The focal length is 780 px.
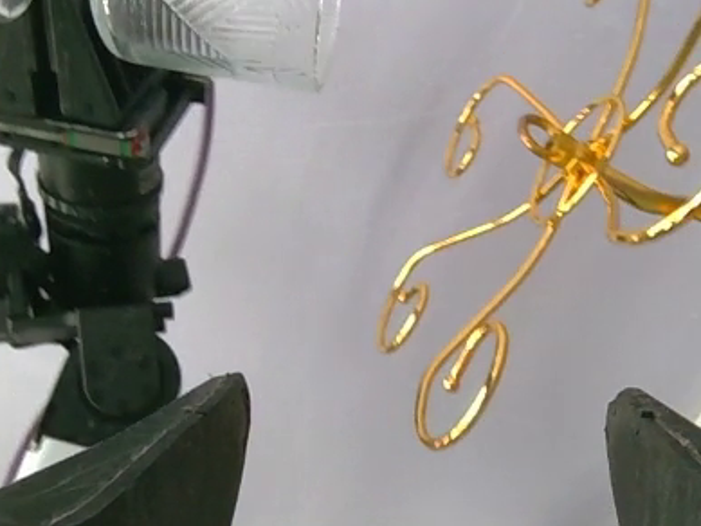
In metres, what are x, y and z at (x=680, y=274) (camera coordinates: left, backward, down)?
(-0.297, -0.676, 0.010)

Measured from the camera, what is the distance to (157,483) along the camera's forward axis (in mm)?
106

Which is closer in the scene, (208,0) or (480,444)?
(208,0)

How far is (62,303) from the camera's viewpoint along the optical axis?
0.409 metres

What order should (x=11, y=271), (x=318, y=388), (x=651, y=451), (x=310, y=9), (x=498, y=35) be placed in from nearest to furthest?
(x=651, y=451) → (x=310, y=9) → (x=11, y=271) → (x=498, y=35) → (x=318, y=388)

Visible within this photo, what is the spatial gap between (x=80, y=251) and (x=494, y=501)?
0.477 m

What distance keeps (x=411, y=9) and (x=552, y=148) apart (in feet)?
1.145

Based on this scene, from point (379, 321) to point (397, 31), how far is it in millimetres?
235

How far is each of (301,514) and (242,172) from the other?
1.019ft

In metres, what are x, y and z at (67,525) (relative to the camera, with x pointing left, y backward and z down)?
(0.029, -0.083, 0.027)

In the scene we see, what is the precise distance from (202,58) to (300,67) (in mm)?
32

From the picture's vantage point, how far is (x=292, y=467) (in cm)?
69.3

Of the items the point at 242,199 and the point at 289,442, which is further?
the point at 289,442

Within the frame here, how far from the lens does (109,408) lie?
0.391 m

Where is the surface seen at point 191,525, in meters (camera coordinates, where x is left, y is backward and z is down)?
(0.024, -0.120, 0.040)

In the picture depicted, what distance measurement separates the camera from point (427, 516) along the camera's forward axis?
28.19 inches

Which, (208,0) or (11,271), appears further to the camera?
(11,271)

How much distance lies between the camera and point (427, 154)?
638 mm

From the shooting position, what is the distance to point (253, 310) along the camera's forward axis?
65.7cm

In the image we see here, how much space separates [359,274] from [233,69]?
1.300ft

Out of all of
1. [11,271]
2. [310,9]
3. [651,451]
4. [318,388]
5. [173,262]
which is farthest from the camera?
[318,388]

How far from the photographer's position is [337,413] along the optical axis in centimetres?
68.4

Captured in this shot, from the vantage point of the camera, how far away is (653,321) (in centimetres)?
68.4
